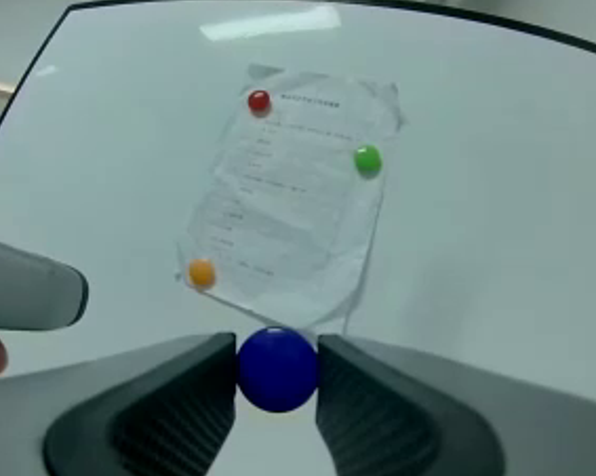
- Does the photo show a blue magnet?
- yes
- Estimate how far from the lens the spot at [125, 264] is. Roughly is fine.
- 367 mm
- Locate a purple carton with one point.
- I don't see the purple carton anywhere in the frame.
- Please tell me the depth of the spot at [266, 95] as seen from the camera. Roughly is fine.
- 370 mm
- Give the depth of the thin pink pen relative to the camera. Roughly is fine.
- I can't tell, because I don't see any thin pink pen.
